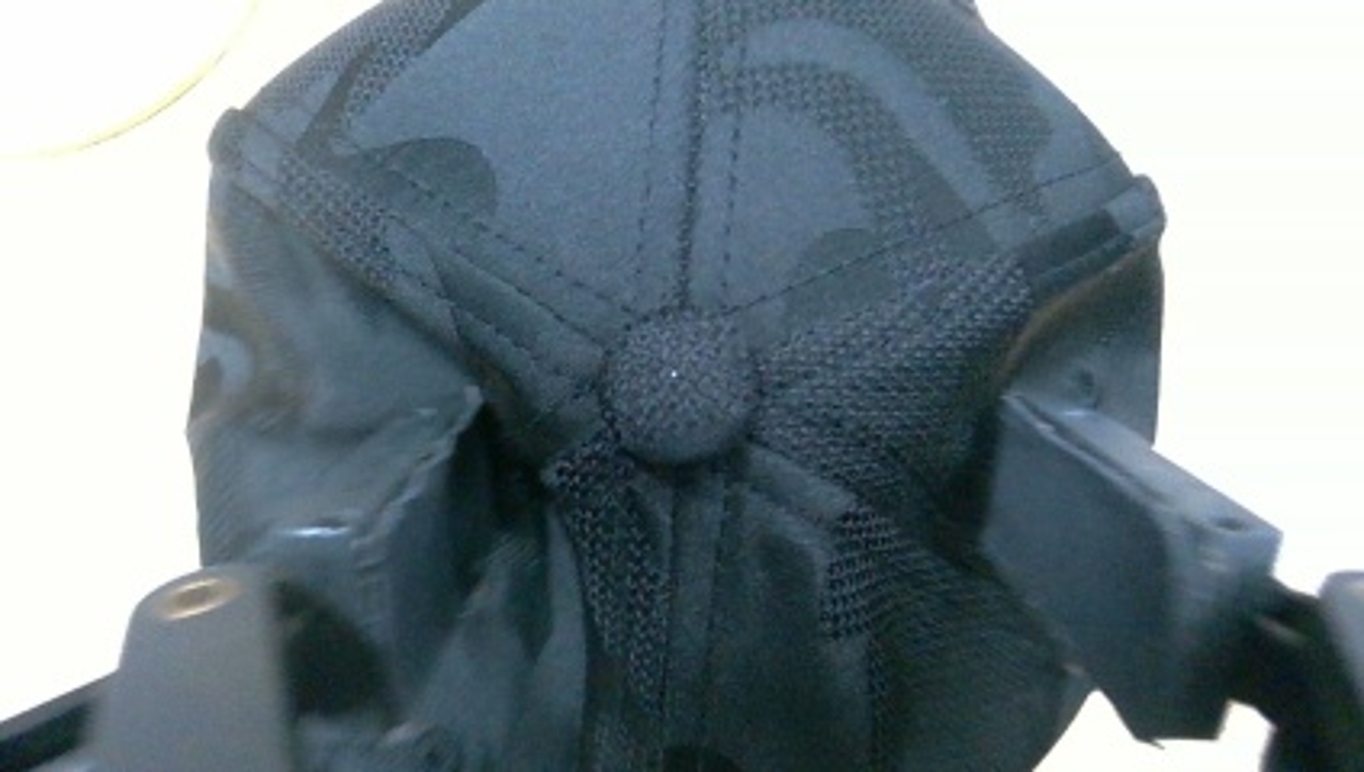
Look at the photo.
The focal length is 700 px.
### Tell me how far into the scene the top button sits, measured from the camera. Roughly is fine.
8 centimeters, roughly.

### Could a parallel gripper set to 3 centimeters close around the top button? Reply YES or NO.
YES

